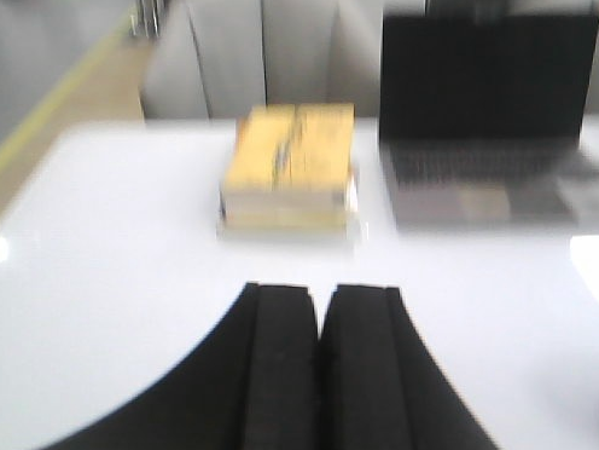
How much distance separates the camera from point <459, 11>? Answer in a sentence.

Looking through the camera, point <459, 11> is about 30.6 inches away.

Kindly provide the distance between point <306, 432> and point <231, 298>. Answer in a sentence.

In the real scene, point <306, 432> and point <231, 298> are separated by 21.6 inches, point to point.

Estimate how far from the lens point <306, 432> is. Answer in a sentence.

The z-distance from the camera to point <306, 432> is 3.1 inches.

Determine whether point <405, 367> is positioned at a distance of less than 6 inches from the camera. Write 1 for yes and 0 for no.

1

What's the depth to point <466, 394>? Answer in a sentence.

Along the camera's viewing axis, point <466, 394> is 20.4 inches out.

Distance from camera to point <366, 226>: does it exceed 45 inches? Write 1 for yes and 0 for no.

0

